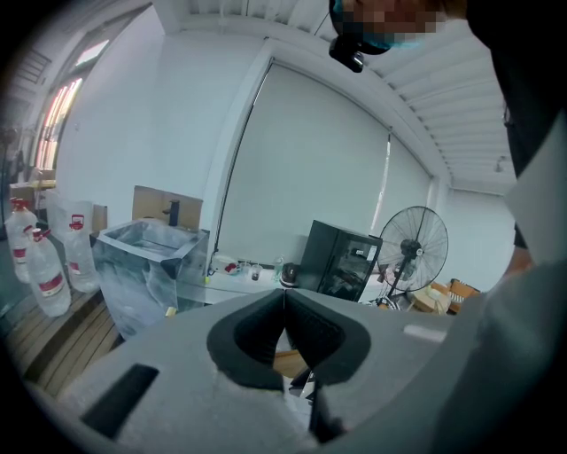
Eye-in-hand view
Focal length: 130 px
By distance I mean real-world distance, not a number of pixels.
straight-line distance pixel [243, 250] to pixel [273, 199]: 557 mm
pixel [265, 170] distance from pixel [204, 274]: 994 mm
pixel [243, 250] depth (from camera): 1218 mm
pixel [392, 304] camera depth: 646 mm
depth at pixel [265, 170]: 1128 mm
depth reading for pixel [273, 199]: 1191 mm
